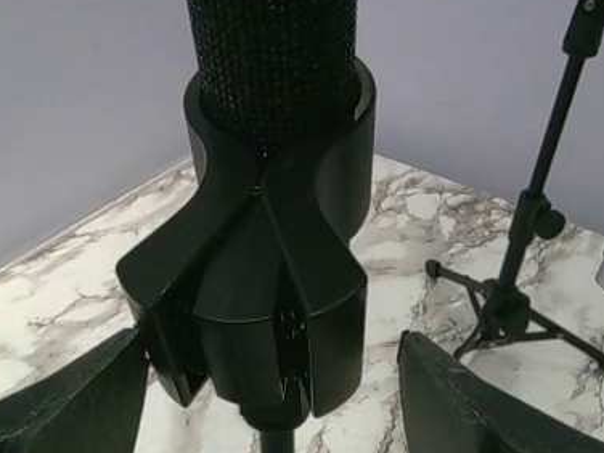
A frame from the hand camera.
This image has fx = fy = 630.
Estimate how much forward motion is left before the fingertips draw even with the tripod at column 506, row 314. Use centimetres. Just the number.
20.8
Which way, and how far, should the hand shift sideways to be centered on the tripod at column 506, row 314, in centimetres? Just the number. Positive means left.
-17.0
